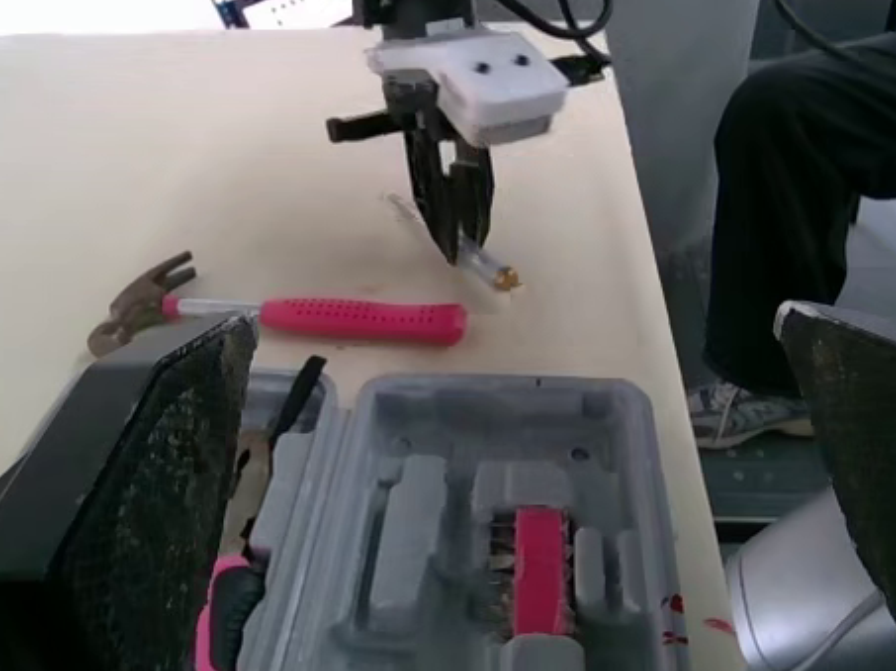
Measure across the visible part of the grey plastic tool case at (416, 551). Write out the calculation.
True size: about 13.3 cm
Endpoints: (269, 551), (673, 551)
Size in pixels = 673 - 269 = 404 px
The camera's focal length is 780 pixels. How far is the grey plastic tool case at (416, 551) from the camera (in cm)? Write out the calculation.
Depth = focal length * true size / size in pixels = 780 * 13.3 / 404 = 25.7 cm
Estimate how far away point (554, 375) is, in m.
0.341
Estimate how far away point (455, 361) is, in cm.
35.2
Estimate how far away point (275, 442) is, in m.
0.299
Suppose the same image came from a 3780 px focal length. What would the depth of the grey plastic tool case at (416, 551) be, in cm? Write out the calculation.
Depth = focal length * true size / size in pixels = 3780 * 13.3 / 404 = 124.4 cm
